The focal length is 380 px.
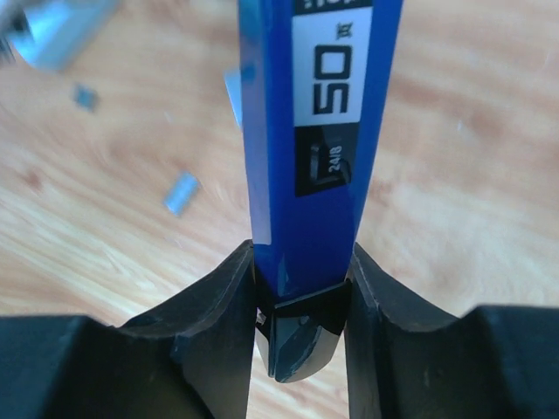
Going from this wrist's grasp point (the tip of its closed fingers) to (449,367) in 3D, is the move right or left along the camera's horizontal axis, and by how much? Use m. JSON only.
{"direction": "right", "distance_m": 0.018}

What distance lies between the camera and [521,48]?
208mm

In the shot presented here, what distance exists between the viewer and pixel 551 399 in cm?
2.8

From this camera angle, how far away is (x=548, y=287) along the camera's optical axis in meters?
0.21

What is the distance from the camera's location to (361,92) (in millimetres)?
68

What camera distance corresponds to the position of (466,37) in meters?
0.22

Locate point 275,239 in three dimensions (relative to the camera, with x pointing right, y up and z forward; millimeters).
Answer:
(-1, -7, 90)

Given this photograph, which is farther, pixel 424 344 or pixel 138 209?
pixel 138 209

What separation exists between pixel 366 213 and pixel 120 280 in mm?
185

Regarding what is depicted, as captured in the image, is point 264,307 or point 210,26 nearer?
point 264,307

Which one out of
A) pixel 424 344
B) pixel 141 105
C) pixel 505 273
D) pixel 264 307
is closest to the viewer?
pixel 424 344

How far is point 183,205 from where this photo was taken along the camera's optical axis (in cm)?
26.7

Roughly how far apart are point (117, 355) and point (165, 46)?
270 mm

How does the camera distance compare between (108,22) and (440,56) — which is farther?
(108,22)

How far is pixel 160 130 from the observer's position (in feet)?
0.89

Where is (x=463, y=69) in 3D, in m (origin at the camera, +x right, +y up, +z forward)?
(0.110, 0.084, 0.217)

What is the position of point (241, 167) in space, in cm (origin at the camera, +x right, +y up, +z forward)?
(-2.5, 2.9, 25.6)

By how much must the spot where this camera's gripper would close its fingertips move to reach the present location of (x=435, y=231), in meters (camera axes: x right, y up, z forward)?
(0.093, 0.004, 0.073)

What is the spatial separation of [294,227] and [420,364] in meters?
0.05

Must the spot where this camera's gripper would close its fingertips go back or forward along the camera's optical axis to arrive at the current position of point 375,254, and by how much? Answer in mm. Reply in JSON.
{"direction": "forward", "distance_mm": 83}

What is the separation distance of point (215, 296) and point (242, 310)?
0.02 metres

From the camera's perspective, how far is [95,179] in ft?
0.94

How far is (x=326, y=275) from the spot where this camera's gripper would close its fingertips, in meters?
0.05

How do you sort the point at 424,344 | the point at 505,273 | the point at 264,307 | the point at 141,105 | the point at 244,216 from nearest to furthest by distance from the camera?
the point at 424,344 < the point at 264,307 < the point at 505,273 < the point at 244,216 < the point at 141,105

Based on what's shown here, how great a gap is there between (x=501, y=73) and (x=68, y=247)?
32.2 cm

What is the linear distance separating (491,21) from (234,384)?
9.37 inches

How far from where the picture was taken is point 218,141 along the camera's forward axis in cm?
26.0
